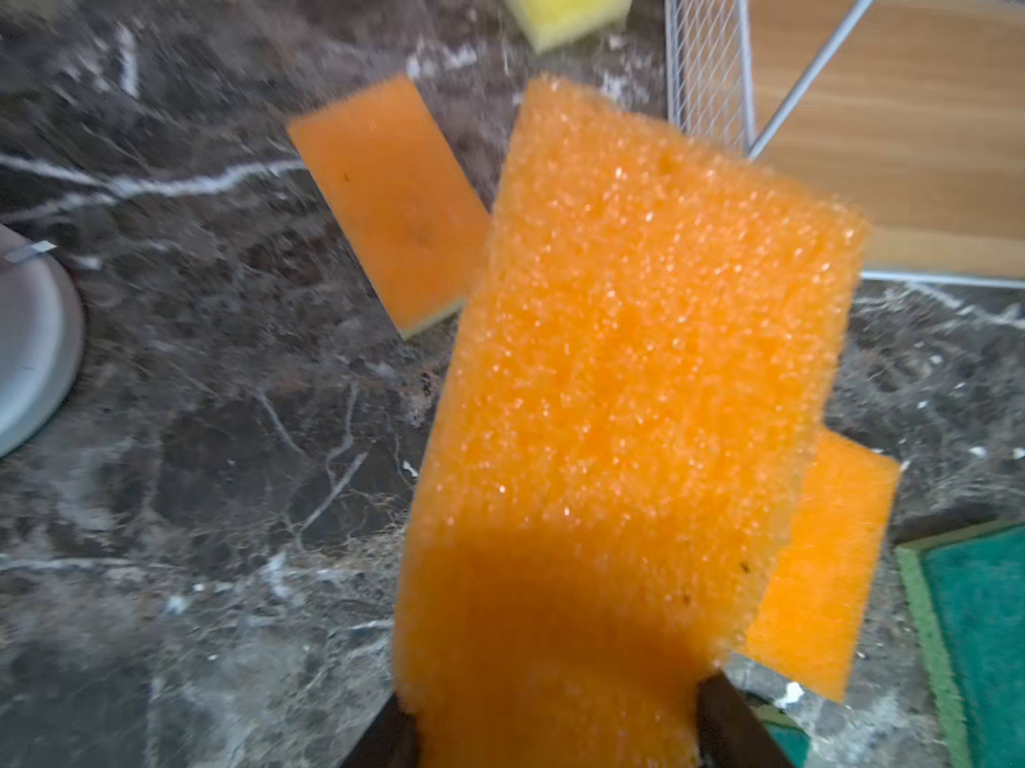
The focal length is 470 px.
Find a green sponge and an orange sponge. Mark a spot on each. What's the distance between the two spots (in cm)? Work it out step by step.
Green sponge: pixel (995, 639), depth: about 23.5 cm
Orange sponge: pixel (622, 444), depth: about 7.5 cm
Gap in the image plane: about 23.2 cm
Depth gap = 23.5 - 7.5 = 16.0 cm
Total distance = sqrt(gap in the image plane^2 + depth gap^2) = sqrt(23.2^2 + 16.0^2) = 28.2 cm
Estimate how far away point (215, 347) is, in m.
0.234
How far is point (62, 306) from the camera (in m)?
0.216
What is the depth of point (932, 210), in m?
0.287
